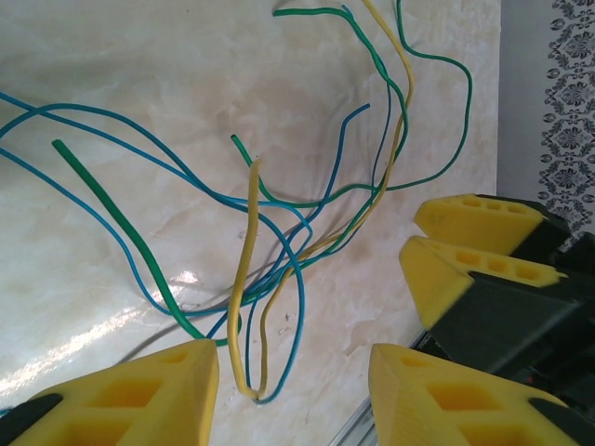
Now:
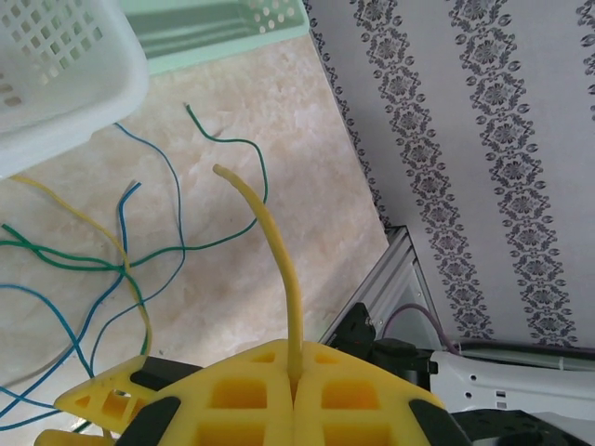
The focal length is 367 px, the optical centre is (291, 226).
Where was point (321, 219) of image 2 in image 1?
[455, 188]
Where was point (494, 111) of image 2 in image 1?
out of view
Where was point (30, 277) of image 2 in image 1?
[169, 176]
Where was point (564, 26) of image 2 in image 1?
out of view
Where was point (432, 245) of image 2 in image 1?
hidden
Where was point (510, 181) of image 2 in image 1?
out of view
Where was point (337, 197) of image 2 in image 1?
[473, 166]
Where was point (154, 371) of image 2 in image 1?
moved
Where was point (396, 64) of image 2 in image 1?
[594, 14]
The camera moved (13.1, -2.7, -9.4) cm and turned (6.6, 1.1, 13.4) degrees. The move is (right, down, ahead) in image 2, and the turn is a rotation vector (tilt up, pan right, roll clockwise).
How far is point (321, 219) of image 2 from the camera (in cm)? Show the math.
In image 1: (455, 188)
Lens distortion: small
Corrected for the turn = (455, 188) rotated by (-6.6, -1.1, -13.4) degrees = (437, 195)
Parallax in x = 437 - 321 = 116 px
Pixels from centre = 437 - 291 = 146 px
Depth = (focal length · move right - pixels from centre · move ahead) / parallax = (367 · 13.1 - 146 · (-9.4)) / 116 = (4807.7 - (-1372.4)) / 116 = 6180.1 / 116 = 53.3 cm
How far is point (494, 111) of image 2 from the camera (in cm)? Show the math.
In image 1: out of view, so can't triangulate
Estimated depth ≈ 52.7 cm
